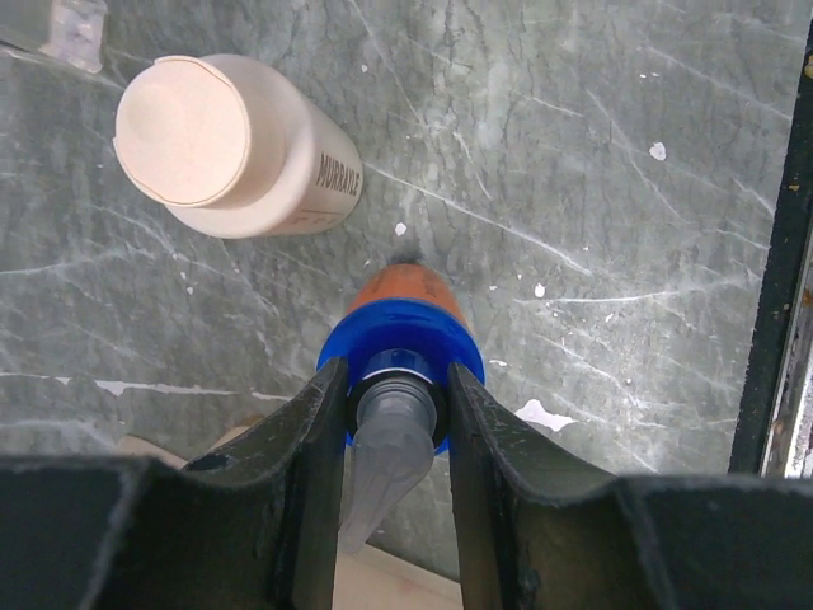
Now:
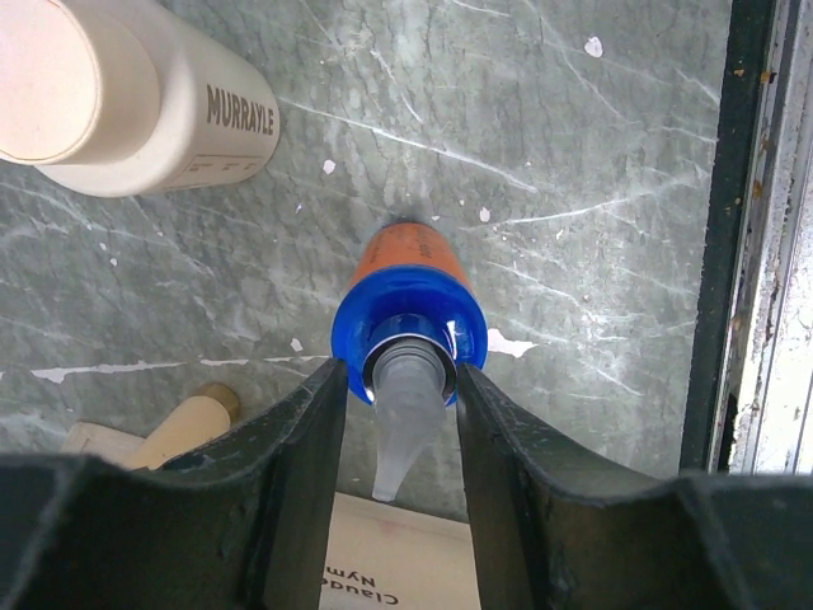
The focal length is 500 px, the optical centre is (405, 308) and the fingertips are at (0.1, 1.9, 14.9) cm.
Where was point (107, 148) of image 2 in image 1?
[236, 198]
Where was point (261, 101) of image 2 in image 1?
[352, 166]
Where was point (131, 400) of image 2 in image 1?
[180, 422]
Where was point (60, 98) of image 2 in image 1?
[213, 156]
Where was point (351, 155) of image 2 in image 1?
[422, 221]
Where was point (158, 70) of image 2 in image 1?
[286, 139]
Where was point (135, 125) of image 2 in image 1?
[260, 181]
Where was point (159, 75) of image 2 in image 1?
[286, 143]
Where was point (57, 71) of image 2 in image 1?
[216, 136]
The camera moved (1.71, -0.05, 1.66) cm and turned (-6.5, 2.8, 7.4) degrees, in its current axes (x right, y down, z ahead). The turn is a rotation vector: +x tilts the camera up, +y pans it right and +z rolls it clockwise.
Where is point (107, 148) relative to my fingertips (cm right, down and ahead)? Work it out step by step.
Match in image 1: (236, 198)
Lens distortion: small
Corrected for the turn = (236, 198) rotated by (6.5, -2.8, -7.4) degrees = (185, 160)
Shift in x = 185 − 107 = 78 px
Pixels from centre = 185 − 405 = -220 px
Depth = (focal length × move right − pixels from centre × move ahead) ÷ shift = (500 × 1.71 − (-220) × 1.66) ÷ 78 = (855 − (-365.2)) ÷ 78 = 1220.2 ÷ 78 = 15.6 cm
Right of the camera = (x − centre x) × depth ÷ focal length = (107 − 405) × 15.6 ÷ 500 = -9.3 cm
Down from the camera = (y − centre y) × depth ÷ focal length = (148 − 308) × 15.6 ÷ 500 = -5.0 cm
From the fingertips = (right, down, depth) − fingertips = (-9.3, -5.0, 15.6) − (0.1, 1.9, 14.9) = (-9.4, -6.9, 0.7) cm
Would the fingertips close on that exact spot? no
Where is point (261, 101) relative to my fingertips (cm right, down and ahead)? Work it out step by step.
Match in image 1: (352, 166)
Lens distortion: small
Corrected for the turn = (352, 166) rotated by (6.5, -2.8, -7.4) degrees = (302, 111)
Shift in x = 302 − 261 = 41 px
Pixels from centre = 302 − 405 = -103 px
Depth = (focal length × move right − pixels from centre × move ahead) ÷ shift = (500 × 1.71 − (-103) × 1.66) ÷ 41 = (855 − (-170.98)) ÷ 41 = 1025.98 ÷ 41 = 25.0 cm
Right of the camera = (x − centre x) × depth ÷ focal length = (261 − 405) × 25.0 ÷ 500 = -7.2 cm
Down from the camera = (y − centre y) × depth ÷ focal length = (101 − 308) × 25.0 ÷ 500 = -10.3 cm
From the fingertips = (right, down, depth) − fingertips = (-7.2, -10.3, 25.0) − (0.1, 1.9, 14.9) = (-7.3, -12.2, 10.1) cm
Would the fingertips close on that exact spot? no
